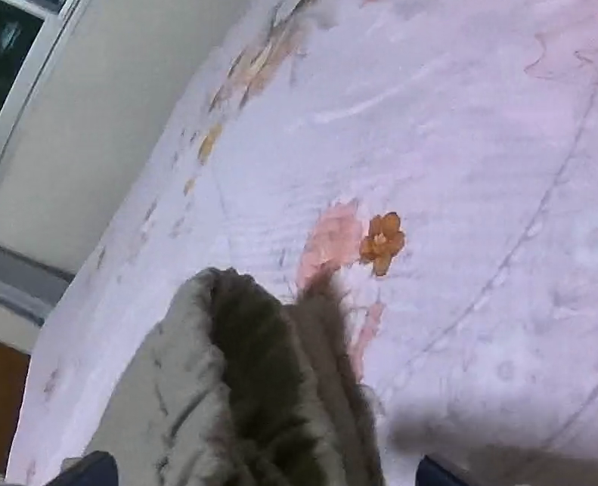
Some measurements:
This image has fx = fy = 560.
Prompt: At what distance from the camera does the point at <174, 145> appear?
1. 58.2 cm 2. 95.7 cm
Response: 2

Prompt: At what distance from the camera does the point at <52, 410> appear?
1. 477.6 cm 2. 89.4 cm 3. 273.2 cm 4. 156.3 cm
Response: 2

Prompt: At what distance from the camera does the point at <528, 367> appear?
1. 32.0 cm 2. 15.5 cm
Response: 2

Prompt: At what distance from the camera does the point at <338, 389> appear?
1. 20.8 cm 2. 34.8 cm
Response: 1

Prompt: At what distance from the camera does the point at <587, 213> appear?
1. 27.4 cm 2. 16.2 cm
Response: 2

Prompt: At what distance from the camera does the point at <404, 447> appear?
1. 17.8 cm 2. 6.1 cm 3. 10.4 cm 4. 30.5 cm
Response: 1

